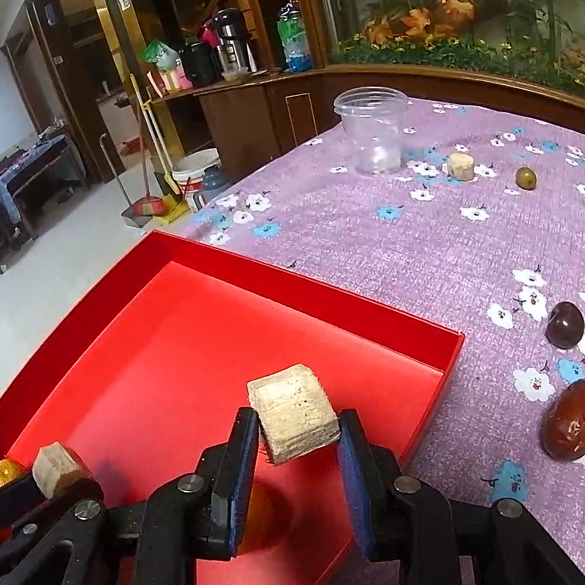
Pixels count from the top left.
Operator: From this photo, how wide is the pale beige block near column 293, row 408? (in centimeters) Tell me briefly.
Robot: Just about 2.3 cm.
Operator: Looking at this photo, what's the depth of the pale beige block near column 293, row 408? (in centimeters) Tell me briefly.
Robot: 10.8 cm or so.
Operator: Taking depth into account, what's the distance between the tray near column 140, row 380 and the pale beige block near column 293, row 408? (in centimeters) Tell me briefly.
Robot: Around 13.6 cm, point to point.
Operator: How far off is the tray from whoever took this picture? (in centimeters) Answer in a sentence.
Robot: Its depth is about 20.3 cm.
